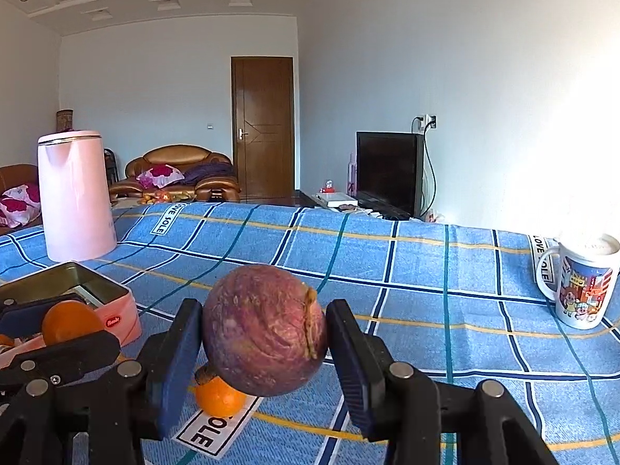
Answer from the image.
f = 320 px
width of the reddish-brown round fruit @ column 262, row 317: 4.2 centimeters
the tall pink container @ column 70, row 158 / the reddish-brown round fruit @ column 262, row 317 distance: 48.1 centimeters
foreground pick, the tall pink container vs the reddish-brown round fruit @ column 262, row 317: the reddish-brown round fruit
